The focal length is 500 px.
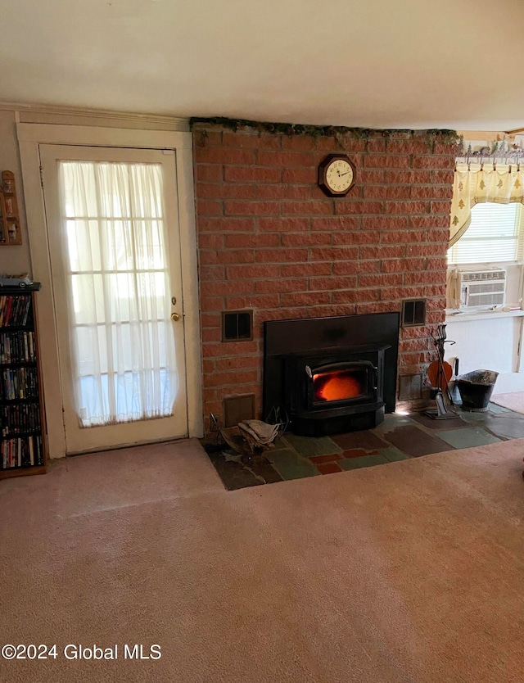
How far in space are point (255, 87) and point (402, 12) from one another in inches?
40.7

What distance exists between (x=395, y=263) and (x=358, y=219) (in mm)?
502

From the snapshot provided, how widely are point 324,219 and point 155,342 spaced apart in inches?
62.4

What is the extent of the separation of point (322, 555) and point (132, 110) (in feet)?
9.34

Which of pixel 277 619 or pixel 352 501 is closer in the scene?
pixel 277 619

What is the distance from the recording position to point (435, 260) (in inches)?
168

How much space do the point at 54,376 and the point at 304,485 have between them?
183 centimetres

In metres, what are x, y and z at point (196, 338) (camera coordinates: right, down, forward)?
(-0.49, -0.02, 3.71)

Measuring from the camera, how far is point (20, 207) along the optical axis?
10.4ft

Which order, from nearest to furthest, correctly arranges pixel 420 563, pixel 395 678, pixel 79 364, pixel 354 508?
pixel 395 678 < pixel 420 563 < pixel 354 508 < pixel 79 364

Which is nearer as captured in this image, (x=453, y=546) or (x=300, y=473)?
(x=453, y=546)

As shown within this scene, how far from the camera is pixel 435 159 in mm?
4086

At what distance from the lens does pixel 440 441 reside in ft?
12.2

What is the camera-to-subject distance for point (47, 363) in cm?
338

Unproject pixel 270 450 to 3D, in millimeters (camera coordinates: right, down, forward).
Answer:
(62, 782, 3607)

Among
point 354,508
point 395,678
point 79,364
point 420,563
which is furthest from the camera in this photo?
point 79,364

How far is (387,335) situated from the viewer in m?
4.16

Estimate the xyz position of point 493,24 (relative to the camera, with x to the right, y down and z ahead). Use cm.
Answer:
(88, -121, 191)

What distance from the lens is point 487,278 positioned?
468 centimetres

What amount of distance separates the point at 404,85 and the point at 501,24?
79 cm

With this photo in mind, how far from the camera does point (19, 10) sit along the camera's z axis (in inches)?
67.6

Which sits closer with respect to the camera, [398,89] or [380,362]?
[398,89]

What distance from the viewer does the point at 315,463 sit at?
339 cm
